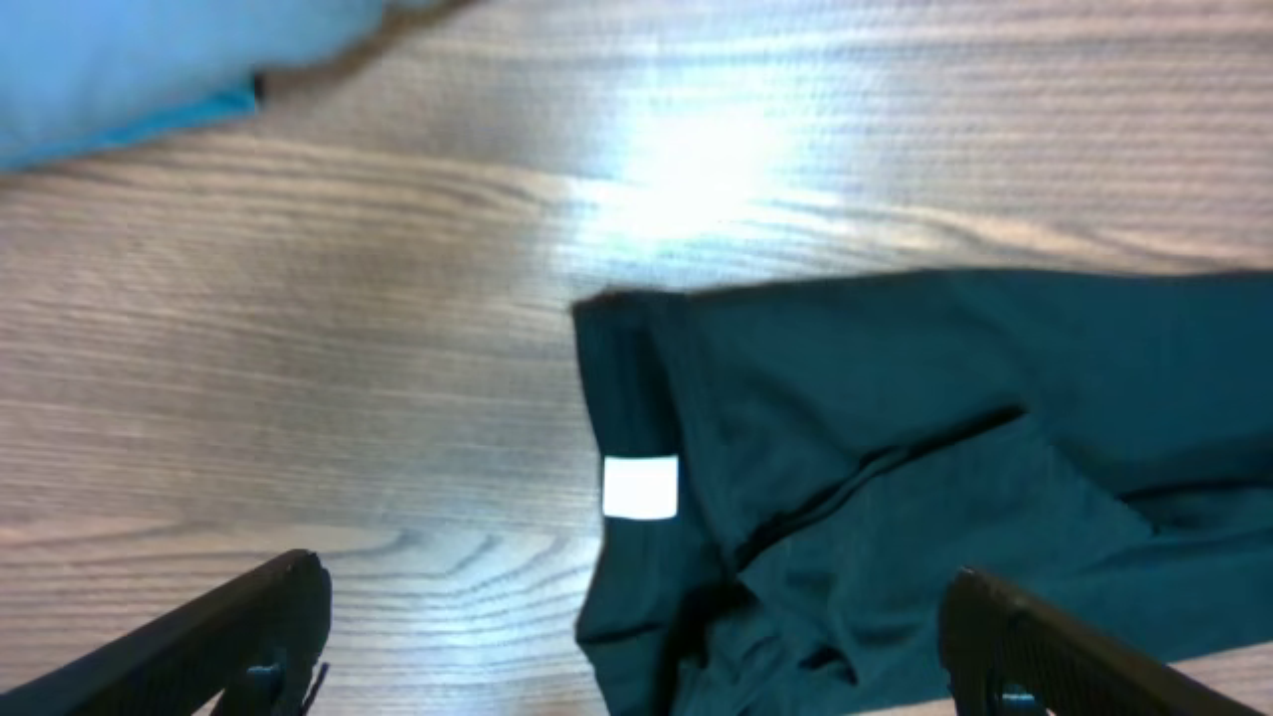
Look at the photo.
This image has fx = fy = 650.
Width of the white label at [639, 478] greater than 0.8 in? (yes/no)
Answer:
yes
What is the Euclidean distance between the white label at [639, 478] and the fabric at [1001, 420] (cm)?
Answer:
About 17.1 cm apart.
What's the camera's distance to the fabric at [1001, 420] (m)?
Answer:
0.300 m, roughly.
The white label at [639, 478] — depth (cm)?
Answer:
Maybe 29.0 cm.
